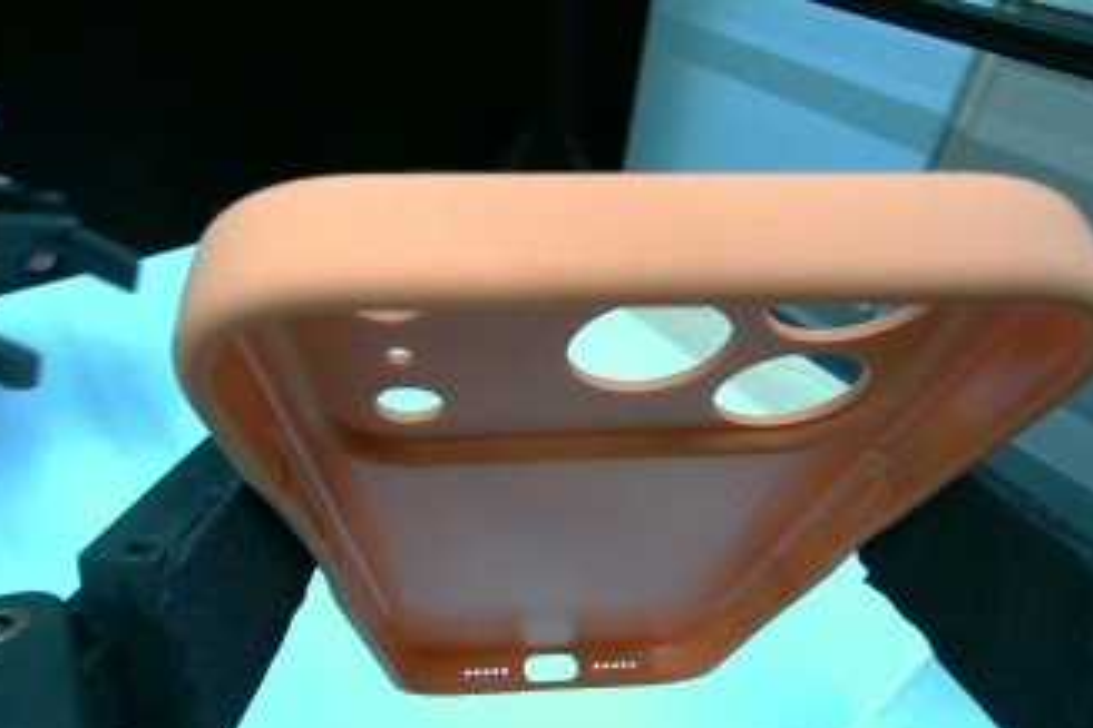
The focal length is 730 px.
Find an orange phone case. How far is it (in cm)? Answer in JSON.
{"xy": [653, 435], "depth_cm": 7.8}
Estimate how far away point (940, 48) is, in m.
1.204
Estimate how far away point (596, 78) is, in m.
1.600
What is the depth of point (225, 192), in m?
1.269
